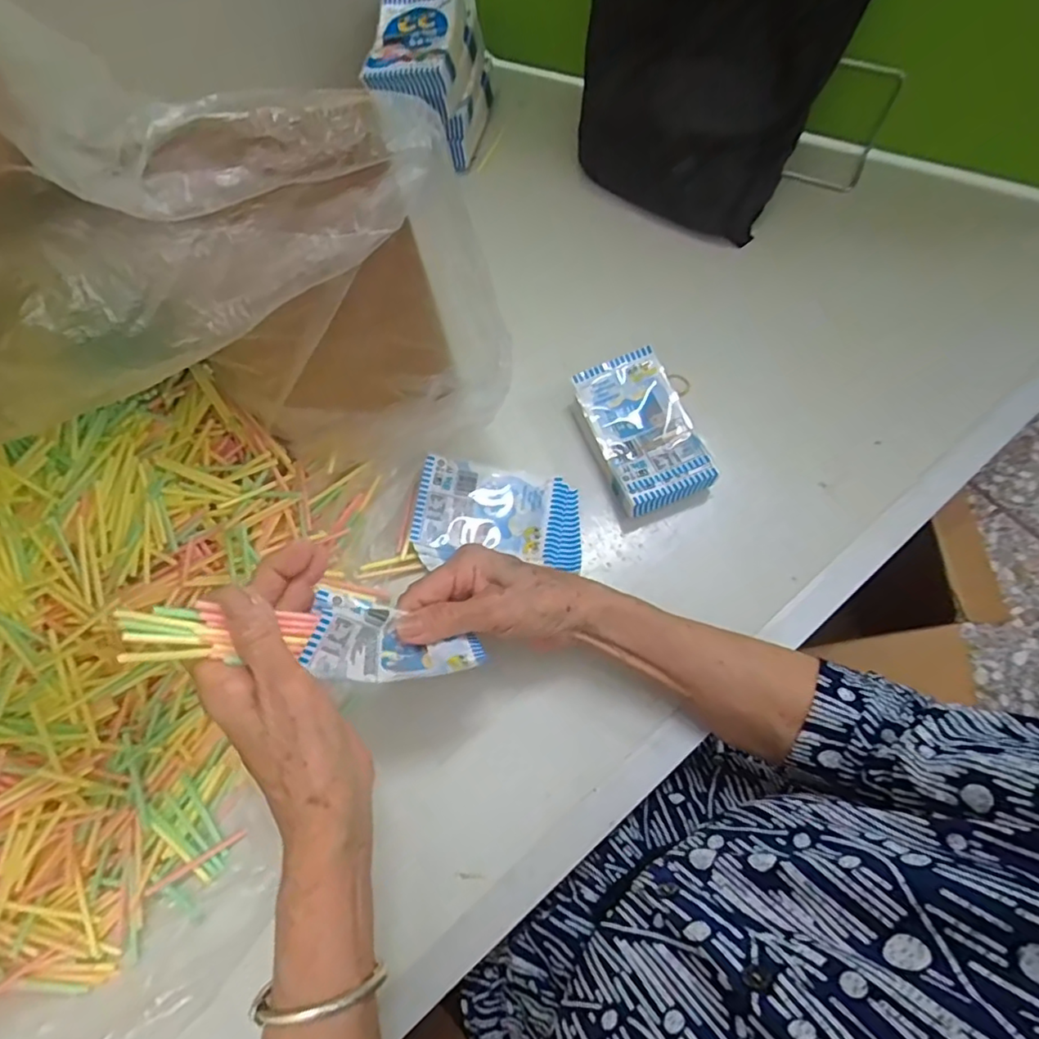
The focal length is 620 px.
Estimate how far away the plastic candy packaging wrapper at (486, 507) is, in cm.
45.7
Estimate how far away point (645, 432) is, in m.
0.451
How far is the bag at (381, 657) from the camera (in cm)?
34.5
